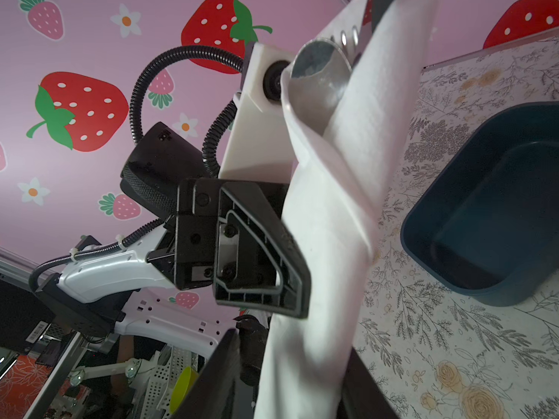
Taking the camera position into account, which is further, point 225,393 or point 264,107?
point 264,107

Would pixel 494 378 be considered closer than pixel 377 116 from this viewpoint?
No

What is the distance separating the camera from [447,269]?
37.1 centimetres

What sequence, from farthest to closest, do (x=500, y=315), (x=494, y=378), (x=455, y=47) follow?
1. (x=455, y=47)
2. (x=500, y=315)
3. (x=494, y=378)

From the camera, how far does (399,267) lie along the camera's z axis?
0.445m

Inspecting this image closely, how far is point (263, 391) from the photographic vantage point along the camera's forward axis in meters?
0.096

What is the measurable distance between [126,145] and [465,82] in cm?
80.3

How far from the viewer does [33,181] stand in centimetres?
60.8

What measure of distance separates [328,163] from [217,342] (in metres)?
0.421

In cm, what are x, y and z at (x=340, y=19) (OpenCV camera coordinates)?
(2.5, -7.3, 10.0)

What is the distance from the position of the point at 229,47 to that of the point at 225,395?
71.7 cm

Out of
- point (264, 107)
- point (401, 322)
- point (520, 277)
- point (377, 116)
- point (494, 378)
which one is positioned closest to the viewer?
point (377, 116)

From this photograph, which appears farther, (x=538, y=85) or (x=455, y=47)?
(x=455, y=47)

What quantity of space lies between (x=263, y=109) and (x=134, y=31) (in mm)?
642

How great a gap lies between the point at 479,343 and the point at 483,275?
79mm

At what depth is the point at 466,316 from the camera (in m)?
0.327

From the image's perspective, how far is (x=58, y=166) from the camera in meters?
0.612

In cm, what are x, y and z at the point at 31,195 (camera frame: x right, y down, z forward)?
(-59.4, -3.3, 61.4)

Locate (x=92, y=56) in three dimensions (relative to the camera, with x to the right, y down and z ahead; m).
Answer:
(-0.426, -0.327, 0.570)

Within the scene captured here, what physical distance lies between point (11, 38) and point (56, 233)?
0.410 m

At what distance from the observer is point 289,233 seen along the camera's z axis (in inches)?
3.75

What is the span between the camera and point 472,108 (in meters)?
0.486

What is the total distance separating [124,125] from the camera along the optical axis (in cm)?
62.2
